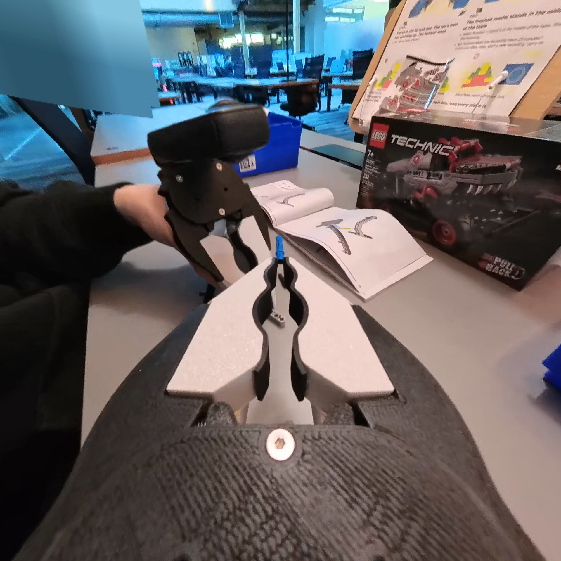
- depth of the spot at pixel (278,18): 4.942 m
- the spot at pixel (536,99) depth (from camera): 0.294 m
- less depth (the spot at pixel (434,167) vs the spot at pixel (390,1)): the spot at pixel (434,167)
- the spot at pixel (186,303) distance from lens: 0.274 m
